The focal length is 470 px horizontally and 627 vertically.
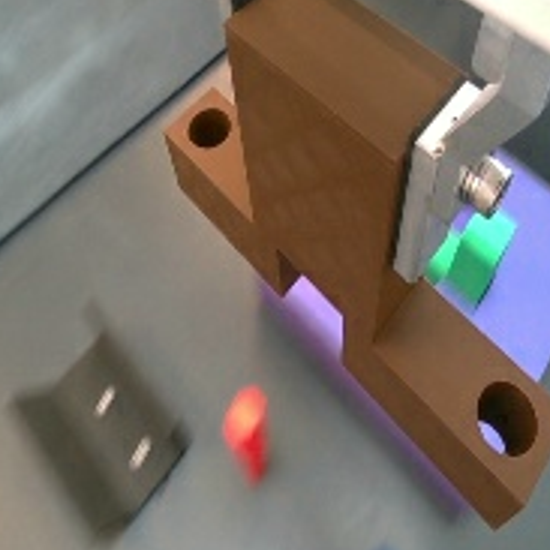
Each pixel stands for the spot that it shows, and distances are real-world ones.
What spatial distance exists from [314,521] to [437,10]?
1.398 ft

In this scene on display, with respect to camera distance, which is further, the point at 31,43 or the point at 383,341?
the point at 31,43

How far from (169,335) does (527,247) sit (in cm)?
33.5

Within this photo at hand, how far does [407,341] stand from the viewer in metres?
0.164

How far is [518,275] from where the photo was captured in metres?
0.397

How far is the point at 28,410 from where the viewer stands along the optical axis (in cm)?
39.5

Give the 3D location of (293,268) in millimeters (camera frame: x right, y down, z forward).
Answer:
(8, -2, 209)

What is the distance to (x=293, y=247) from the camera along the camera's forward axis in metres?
0.171

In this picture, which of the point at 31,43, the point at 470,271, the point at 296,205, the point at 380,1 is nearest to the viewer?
the point at 296,205

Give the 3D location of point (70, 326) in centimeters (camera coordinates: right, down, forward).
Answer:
(-19.4, 3.6, 46.0)

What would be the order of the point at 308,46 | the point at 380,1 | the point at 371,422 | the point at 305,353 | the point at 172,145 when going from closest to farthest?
the point at 308,46 → the point at 172,145 → the point at 371,422 → the point at 305,353 → the point at 380,1

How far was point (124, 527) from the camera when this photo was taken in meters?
0.384

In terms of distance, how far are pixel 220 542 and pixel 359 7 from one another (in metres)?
0.334

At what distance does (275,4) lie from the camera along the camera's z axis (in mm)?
132

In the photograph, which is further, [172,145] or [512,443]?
[172,145]

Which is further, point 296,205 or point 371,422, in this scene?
point 371,422

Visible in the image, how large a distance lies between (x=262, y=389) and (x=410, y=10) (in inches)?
14.57

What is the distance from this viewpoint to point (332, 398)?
0.417 meters

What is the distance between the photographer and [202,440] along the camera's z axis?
40.9 cm

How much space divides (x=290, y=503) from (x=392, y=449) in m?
0.093

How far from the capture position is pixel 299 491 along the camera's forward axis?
0.387 meters

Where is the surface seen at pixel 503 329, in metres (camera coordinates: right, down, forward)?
(0.190, 0.034, 0.377)

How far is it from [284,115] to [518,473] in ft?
0.359
